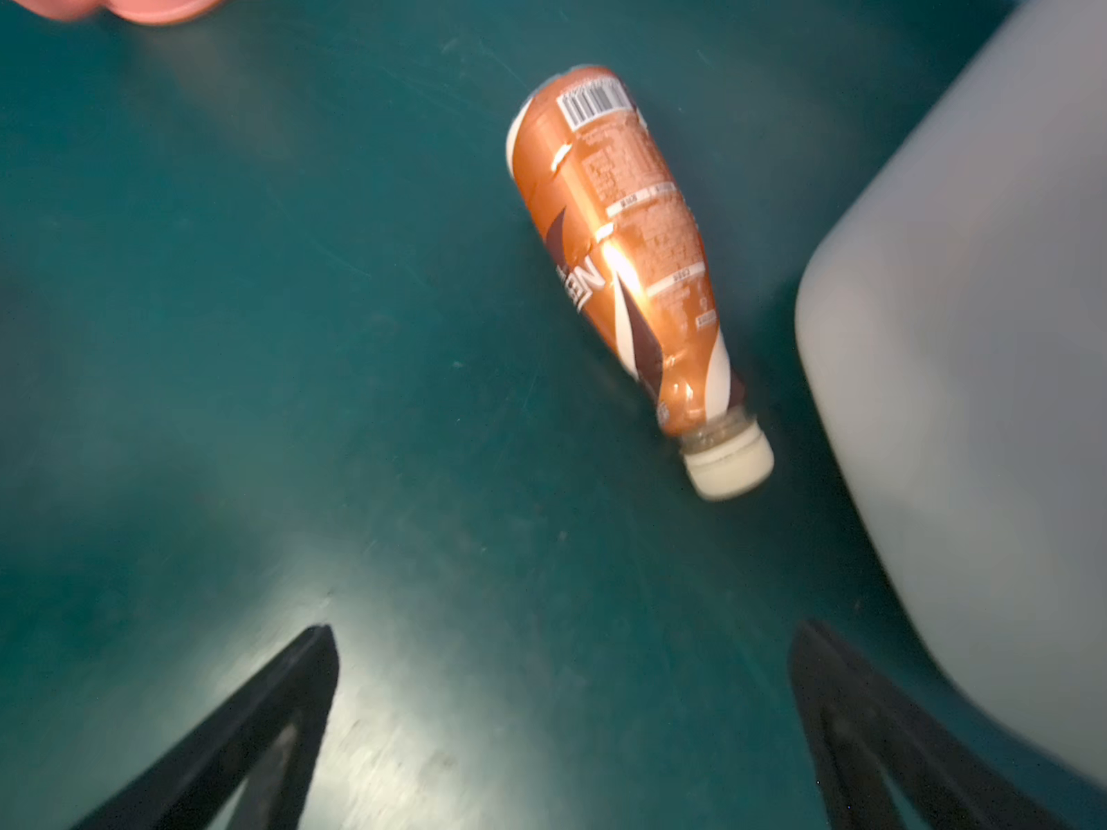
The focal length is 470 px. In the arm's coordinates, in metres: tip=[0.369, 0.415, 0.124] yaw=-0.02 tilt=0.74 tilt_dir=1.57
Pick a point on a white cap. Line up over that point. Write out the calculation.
White cap: at (735, 465)
Where the gripper would land: (549, 582)
Error right in the image ~ 0.069 m
Error up in the image ~ 0.041 m
Image right, in the arm's axes = (cos(yaw), sin(yaw)) = (cos(-0.02), sin(-0.02)) = (1.000, -0.020)
Image up, in the arm's axes = (-sin(yaw), cos(yaw)) = (0.020, 1.000)
Move = error right * image right + error up * image up = 0.069 * (1.000, -0.020) + 0.041 * (0.020, 1.000) = (0.070, 0.040) m
New position = tip + move = (0.369, 0.415) + (0.070, 0.040) = (0.439, 0.455) m
Distance to move = sqrt(0.070**2 + 0.040**2) = 0.081 m
Already lined up (within 0.02 m)? 0.081 >= 0.02, so no
